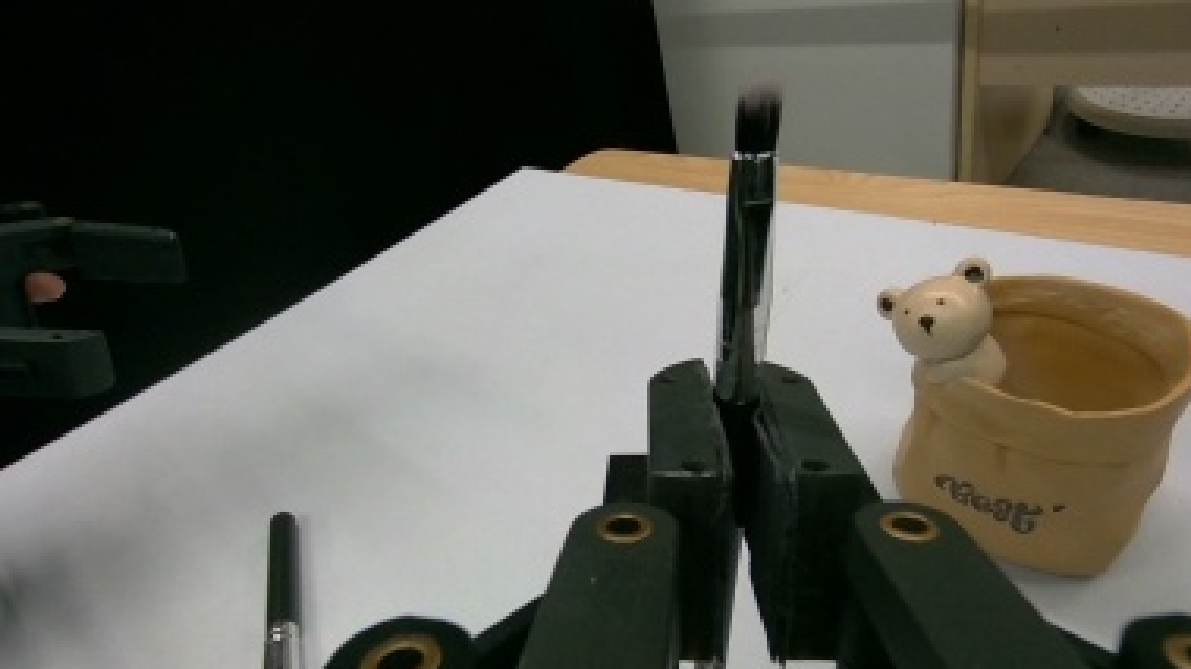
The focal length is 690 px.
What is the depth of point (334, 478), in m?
0.35
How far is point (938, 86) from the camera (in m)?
1.37
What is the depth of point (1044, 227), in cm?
42.5
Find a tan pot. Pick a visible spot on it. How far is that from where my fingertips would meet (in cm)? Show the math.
Where the fingertips would meet: at (718, 416), depth ≈ 11.2 cm
Tan pot: at (1035, 453), depth ≈ 19.7 cm
Ahead = object depth - fingertip depth = 19.7 - 11.2 = 8.5 cm
Right of the fingertips ≈ 9.9 cm
Down from the fingertips ≈ 1.6 cm
Distance = √(ahead² + right² + down²) = √(8.5² + 9.9² + 1.6²) = 13.1 cm
